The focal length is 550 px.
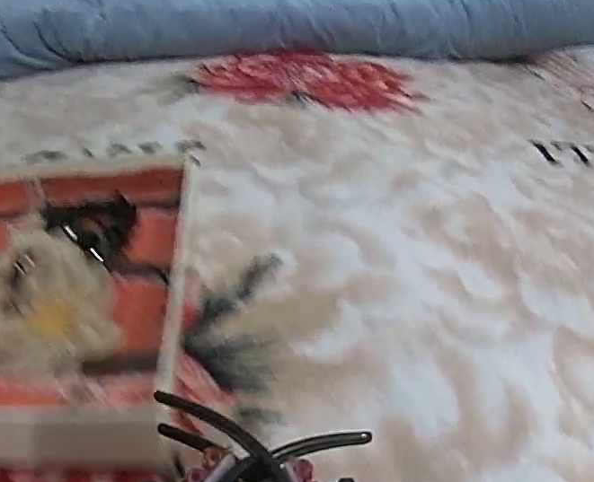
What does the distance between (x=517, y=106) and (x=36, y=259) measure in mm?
578

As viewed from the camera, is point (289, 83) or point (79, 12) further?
point (79, 12)

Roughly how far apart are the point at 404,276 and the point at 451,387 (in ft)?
0.28

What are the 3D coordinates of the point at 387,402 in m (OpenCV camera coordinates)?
(0.041, 0.071, 0.237)

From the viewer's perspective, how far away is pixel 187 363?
0.847ft

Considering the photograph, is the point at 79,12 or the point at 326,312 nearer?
the point at 326,312

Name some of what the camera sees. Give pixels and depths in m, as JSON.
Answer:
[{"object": "rolled blue quilt", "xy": [172, 4], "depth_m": 0.713}, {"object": "floral blanket", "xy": [513, 318], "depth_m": 0.284}]

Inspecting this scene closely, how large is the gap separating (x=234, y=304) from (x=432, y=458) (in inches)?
5.36

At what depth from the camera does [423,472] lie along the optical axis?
0.20 m

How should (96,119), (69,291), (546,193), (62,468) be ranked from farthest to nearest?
(96,119) > (546,193) > (69,291) > (62,468)

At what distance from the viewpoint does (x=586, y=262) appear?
0.34 metres

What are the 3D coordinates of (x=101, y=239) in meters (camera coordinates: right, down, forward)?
(-0.115, -0.004, 0.317)

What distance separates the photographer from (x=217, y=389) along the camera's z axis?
0.24 meters

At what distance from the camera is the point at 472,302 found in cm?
29.5

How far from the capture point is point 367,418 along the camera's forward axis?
0.23 meters

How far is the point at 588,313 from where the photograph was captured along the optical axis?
0.29m

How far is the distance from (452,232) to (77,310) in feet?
0.77

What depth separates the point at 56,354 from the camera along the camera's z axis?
0.769ft
